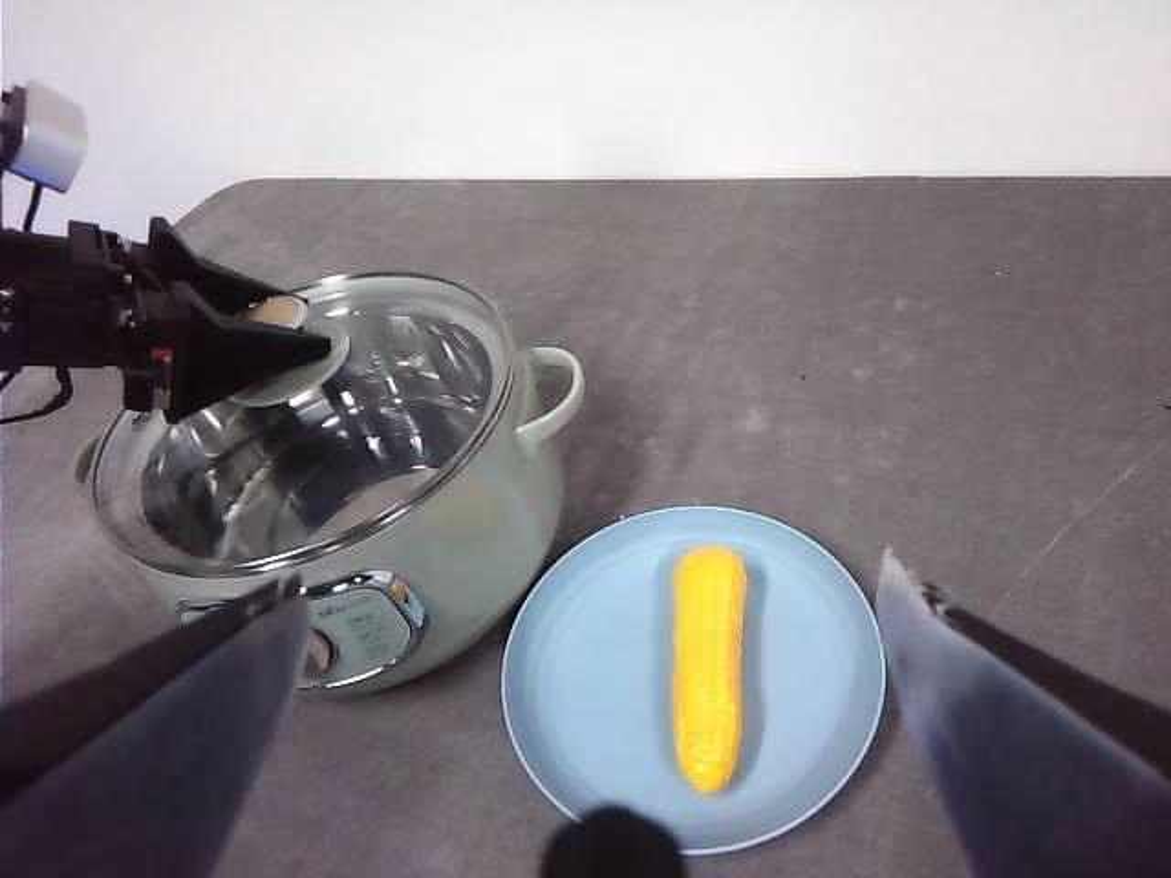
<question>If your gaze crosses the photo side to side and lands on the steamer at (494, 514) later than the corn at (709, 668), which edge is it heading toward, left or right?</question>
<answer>Left.</answer>
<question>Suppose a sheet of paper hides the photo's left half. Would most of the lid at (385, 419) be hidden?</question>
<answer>Yes.</answer>
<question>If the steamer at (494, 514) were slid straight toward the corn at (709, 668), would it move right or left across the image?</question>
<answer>Right.</answer>
